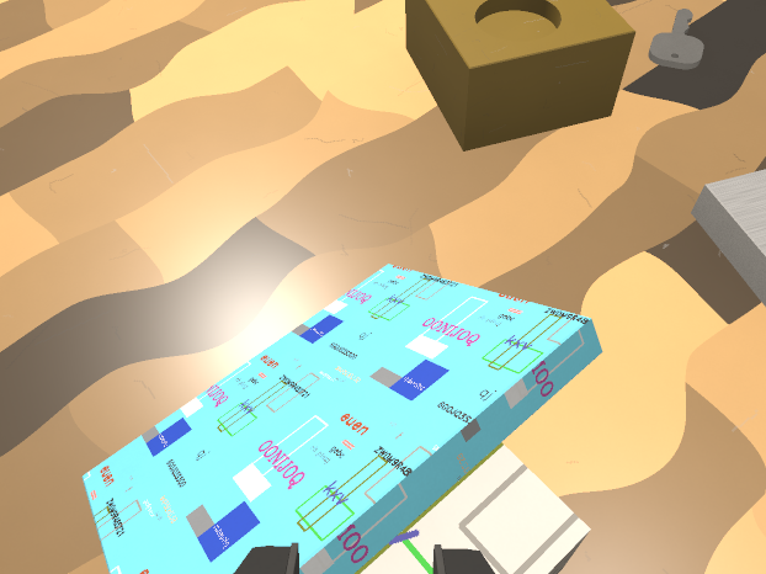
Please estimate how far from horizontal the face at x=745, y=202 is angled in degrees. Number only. 0
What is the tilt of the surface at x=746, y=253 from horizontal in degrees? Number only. 90
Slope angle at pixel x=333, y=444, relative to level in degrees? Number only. 34
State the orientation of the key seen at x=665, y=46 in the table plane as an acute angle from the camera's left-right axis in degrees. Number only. 68
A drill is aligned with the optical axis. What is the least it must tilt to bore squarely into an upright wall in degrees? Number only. 54
